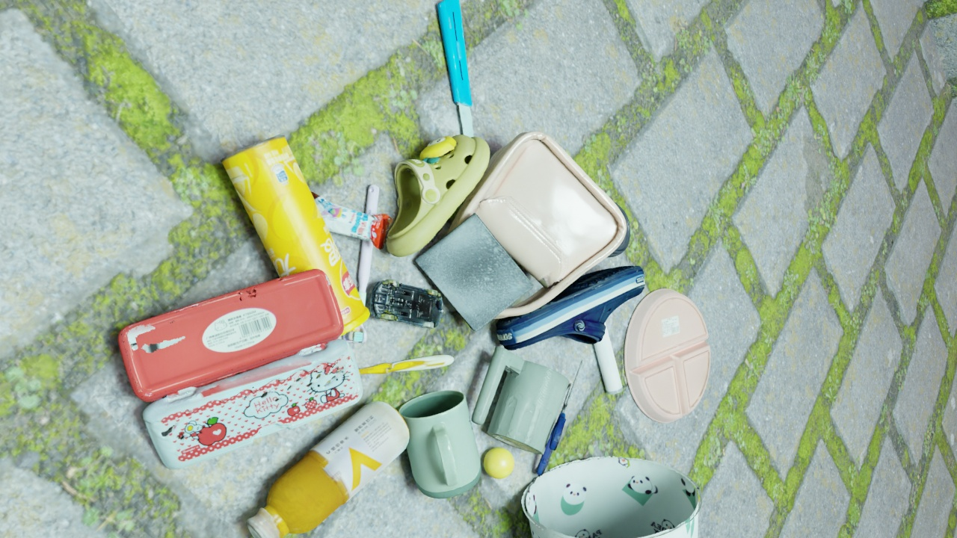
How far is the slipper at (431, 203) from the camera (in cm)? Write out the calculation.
Edge pixels: (479, 137), (386, 251)
True size across the line of sight ≈ 17.6 cm
Size in pixels = √((479 - 386)² + (251 - 137)²) = 147 px
Focal length ≈ 690 px
Distance = focal length · true size / size in pixels = 690 · 17.6 / 147 = 82.6 cm
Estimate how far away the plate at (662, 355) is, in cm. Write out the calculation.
Edge pixels: (667, 289), (667, 422)
True size across the line of sight ≈ 22.8 cm
Size in pixels = 422 - 289 = 133 px
Distance = focal length · true size / size in pixels = 690 · 22.8 / 133 = 118.3 cm
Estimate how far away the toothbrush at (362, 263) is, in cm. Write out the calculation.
Edge pixels: (370, 184), (355, 342)
True size across the line of sight ≈ 18.5 cm
Size in pixels = √((370 - 355)² + (342 - 184)²) = 159 px
Distance = focal length · true size / size in pixels = 690 · 18.5 / 159 = 80.3 cm
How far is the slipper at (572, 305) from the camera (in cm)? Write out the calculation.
Edge pixels: (504, 347), (644, 274)
True size across the line of sight ≈ 22.0 cm
Size in pixels = √((644 - 504)² + (347 - 274)²) = 158 px
Distance = focal length · true size / size in pixels = 690 · 22.0 / 158 = 96.1 cm
